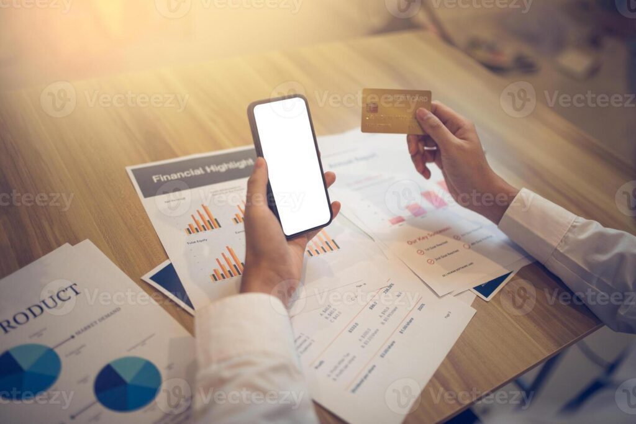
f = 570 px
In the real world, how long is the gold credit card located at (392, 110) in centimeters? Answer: 8.3
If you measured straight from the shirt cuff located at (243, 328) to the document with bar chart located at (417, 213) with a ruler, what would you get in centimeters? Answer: 28.7
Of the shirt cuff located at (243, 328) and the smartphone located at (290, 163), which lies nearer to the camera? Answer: shirt cuff
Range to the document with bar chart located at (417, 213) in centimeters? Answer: 69.5
